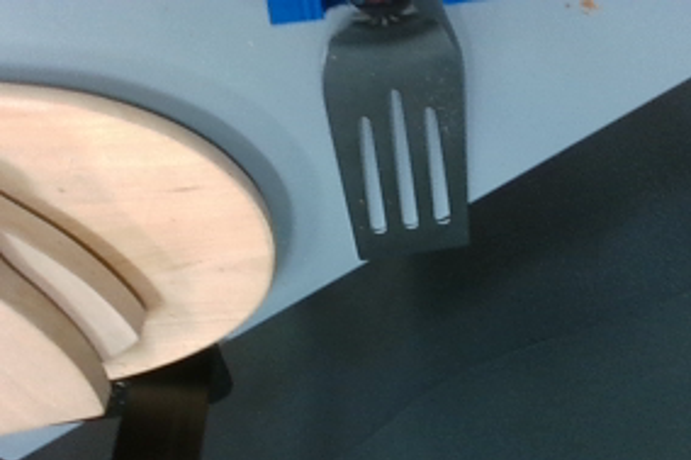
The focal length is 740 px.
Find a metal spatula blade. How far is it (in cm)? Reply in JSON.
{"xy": [392, 69], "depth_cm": 21.9}
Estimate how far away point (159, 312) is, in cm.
26.3
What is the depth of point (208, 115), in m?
0.231
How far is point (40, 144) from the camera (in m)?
0.213
